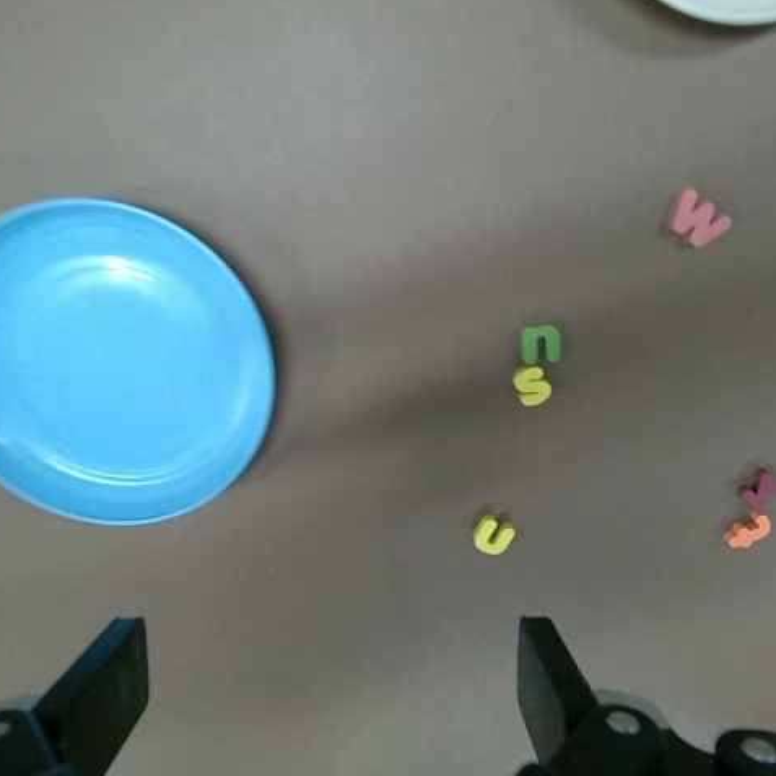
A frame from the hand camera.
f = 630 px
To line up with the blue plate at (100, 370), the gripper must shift left.
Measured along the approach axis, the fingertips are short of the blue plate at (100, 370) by 8.9in.
